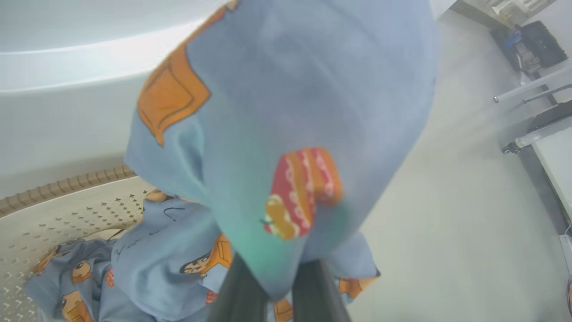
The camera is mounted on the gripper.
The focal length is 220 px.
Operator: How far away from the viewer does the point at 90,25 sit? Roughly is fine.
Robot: Somewhere near 4 inches.
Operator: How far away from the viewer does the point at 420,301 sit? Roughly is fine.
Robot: Somewhere near 16 inches.
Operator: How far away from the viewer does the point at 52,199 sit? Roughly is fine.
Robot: Somewhere near 6 inches.
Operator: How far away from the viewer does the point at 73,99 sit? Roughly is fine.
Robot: Somewhere near 5 inches.
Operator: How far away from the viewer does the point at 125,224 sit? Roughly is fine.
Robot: Somewhere near 10 inches.
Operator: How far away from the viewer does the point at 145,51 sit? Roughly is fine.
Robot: Somewhere near 5 inches.
